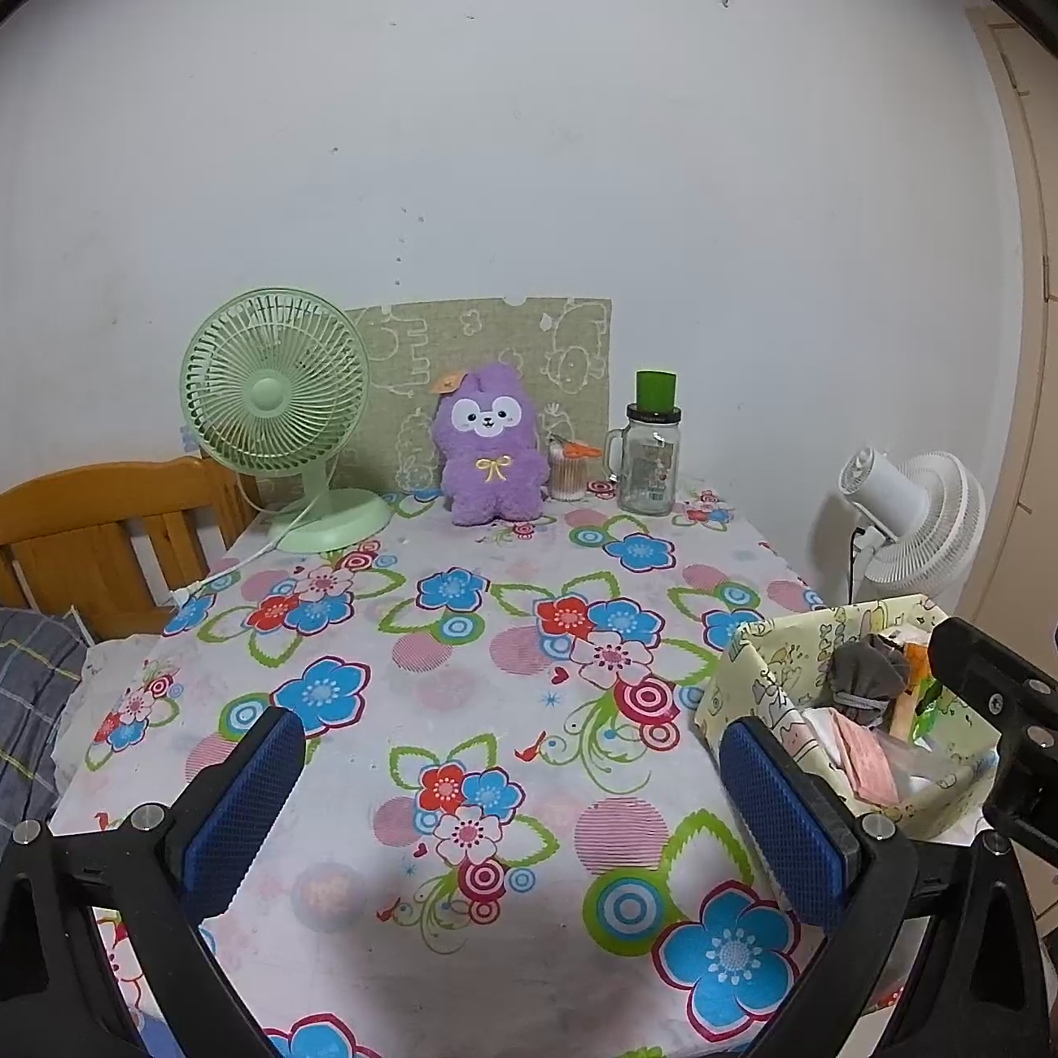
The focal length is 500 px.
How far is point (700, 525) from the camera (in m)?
0.620
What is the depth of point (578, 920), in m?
0.219
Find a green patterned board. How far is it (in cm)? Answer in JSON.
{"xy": [570, 343], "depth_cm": 66.6}
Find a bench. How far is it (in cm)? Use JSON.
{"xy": [504, 692], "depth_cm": 37.8}
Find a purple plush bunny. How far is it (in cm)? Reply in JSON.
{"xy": [492, 448], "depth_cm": 61.4}
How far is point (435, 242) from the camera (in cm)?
57.9
